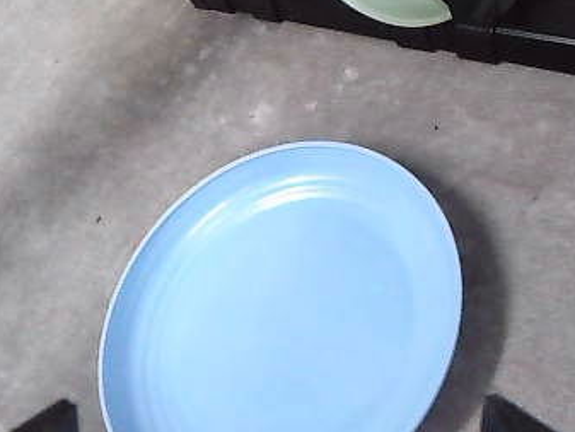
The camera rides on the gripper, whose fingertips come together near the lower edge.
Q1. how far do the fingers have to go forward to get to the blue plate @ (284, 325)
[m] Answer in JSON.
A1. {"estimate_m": 0.245}

